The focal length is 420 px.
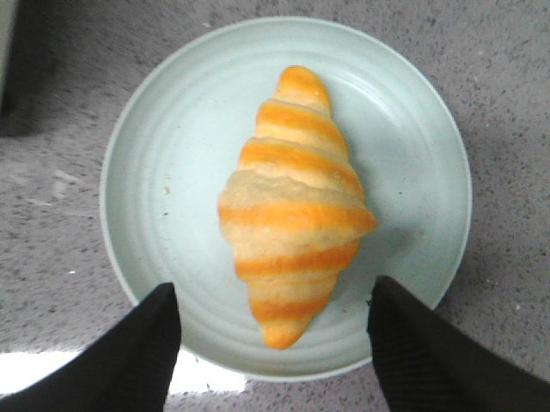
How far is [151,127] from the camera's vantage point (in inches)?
9.90

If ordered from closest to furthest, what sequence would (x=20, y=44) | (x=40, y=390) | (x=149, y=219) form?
(x=40, y=390) < (x=149, y=219) < (x=20, y=44)

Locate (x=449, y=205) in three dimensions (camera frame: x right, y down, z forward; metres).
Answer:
(0.098, 0.005, 0.241)

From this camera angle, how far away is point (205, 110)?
26.2 cm

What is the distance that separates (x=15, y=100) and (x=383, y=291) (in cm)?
26.4

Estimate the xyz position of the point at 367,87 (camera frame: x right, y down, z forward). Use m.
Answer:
(0.055, -0.067, 0.260)

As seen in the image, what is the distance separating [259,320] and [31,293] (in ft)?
0.441

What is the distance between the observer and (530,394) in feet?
0.205

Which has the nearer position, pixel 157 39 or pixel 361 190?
pixel 361 190

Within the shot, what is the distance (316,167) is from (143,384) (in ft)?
0.484

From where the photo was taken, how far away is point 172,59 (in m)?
0.242

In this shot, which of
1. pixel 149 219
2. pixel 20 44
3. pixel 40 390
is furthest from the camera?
pixel 20 44

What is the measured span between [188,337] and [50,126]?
15.5cm

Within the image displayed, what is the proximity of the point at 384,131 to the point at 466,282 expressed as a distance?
10.2 centimetres

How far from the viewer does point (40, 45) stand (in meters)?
0.273

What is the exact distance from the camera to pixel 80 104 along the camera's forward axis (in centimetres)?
26.6

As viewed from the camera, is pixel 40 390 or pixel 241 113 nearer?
pixel 40 390

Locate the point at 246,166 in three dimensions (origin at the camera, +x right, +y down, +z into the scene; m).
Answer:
(-0.017, -0.016, 0.223)

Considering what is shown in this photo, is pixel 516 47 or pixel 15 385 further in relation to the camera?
pixel 516 47

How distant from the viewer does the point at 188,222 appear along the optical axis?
251 millimetres

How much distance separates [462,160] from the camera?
0.233 m

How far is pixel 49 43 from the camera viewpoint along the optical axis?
0.273 metres

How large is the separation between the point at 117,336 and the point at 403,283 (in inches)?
7.59
